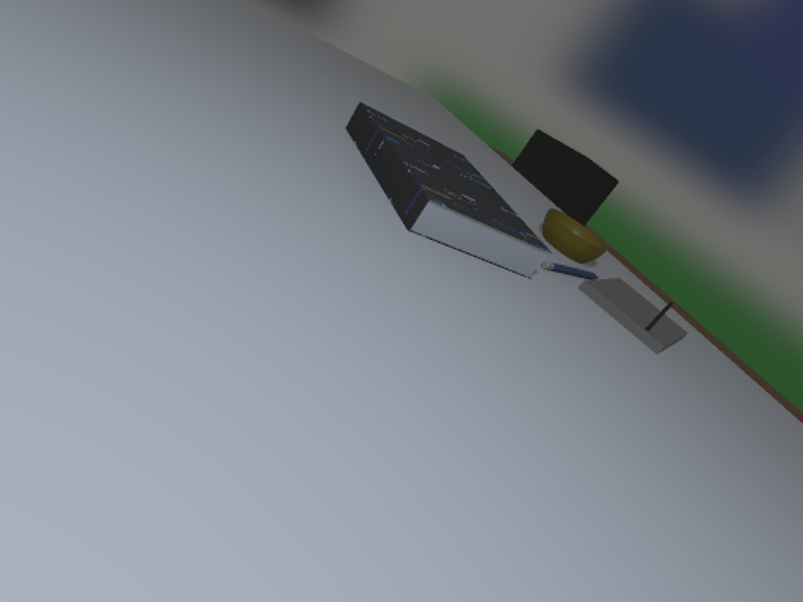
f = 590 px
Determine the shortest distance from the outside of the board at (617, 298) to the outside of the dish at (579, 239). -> 0.032 meters
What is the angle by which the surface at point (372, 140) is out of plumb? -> 1°
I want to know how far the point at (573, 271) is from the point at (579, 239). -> 0.069 meters
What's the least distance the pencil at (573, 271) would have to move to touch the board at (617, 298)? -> 0.007 meters
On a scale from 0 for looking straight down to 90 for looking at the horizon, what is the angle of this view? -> 66°
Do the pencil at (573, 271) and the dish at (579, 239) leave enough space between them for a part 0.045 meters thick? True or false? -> False
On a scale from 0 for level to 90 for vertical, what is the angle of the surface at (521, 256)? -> 90°
